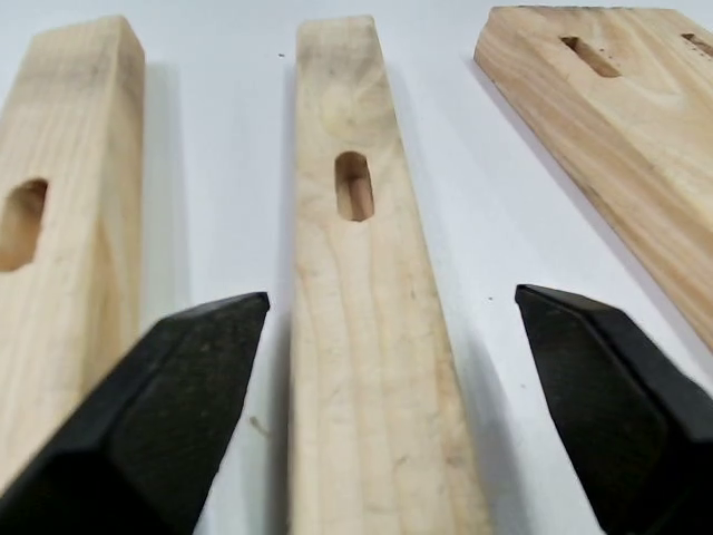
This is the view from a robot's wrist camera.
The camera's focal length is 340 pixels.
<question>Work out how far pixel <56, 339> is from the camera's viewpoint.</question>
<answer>It's roughly 8 centimetres from the lens.</answer>
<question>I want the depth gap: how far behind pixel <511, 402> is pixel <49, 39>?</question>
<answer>About 5 centimetres.</answer>
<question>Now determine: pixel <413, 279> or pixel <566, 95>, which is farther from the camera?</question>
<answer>Pixel <566, 95> lies farther out.</answer>
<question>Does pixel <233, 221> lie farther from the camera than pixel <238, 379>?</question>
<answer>yes</answer>
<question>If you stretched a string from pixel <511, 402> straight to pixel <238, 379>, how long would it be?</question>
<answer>Somewhere around 8 centimetres.</answer>
